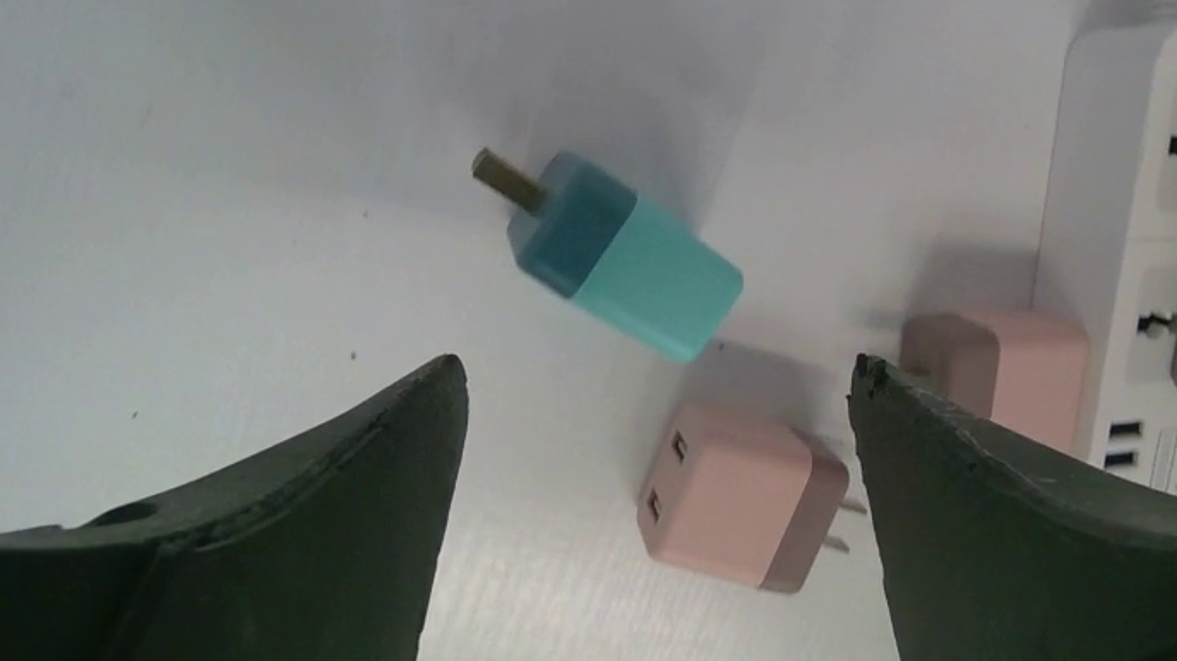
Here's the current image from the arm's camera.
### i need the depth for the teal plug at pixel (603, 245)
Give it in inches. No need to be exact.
around 6 in

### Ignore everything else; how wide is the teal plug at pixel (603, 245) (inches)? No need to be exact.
around 1 in

